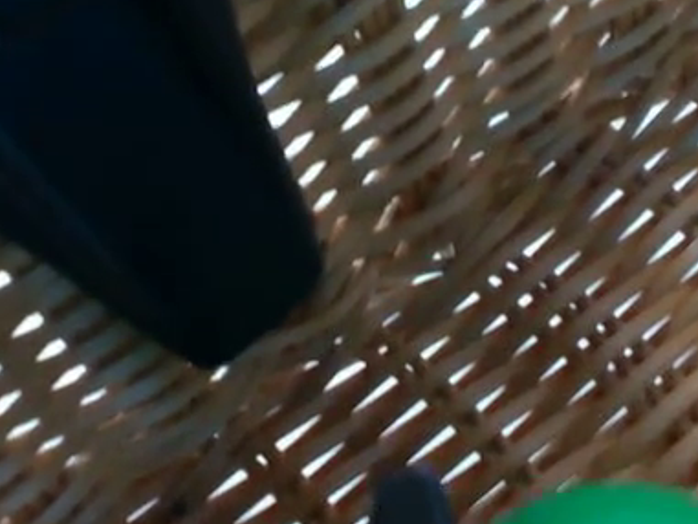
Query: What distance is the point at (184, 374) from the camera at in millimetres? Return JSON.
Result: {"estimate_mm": 186}
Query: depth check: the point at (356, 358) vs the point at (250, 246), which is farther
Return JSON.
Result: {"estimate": "point at (356, 358)"}
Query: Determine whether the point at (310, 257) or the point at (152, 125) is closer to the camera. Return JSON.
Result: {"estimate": "point at (152, 125)"}
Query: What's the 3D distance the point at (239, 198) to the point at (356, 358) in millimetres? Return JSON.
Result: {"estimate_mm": 78}
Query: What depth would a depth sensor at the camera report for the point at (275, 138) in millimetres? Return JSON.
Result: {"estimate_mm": 137}
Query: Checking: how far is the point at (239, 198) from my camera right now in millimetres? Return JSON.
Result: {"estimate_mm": 136}
